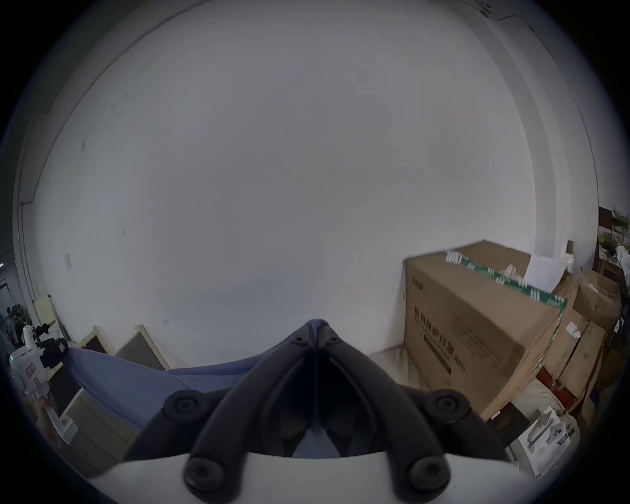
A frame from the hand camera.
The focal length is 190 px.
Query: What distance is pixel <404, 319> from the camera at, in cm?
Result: 82.0cm
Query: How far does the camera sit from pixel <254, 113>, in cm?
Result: 55.9cm
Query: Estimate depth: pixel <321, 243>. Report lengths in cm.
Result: 70.3cm
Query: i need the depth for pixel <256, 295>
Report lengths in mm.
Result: 745mm
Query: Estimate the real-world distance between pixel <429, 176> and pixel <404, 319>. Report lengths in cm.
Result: 67.6cm
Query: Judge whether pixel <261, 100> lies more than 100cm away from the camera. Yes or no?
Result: no
